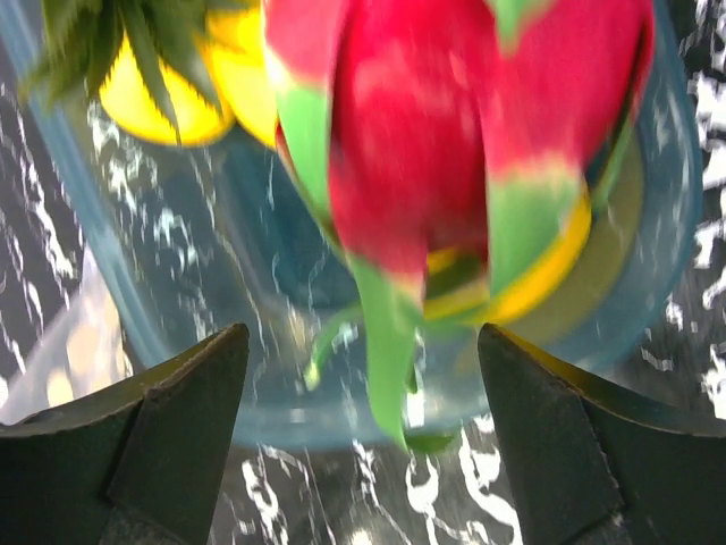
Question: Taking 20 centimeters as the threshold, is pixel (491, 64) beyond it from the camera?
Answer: Nope.

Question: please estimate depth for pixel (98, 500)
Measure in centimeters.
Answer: 6.8 centimeters.

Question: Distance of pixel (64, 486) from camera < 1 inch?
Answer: Nope.

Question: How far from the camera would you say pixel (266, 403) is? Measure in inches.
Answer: 12.1 inches.

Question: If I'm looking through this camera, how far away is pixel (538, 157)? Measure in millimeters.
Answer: 114 millimeters.

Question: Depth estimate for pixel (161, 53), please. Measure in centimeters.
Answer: 18.4 centimeters.

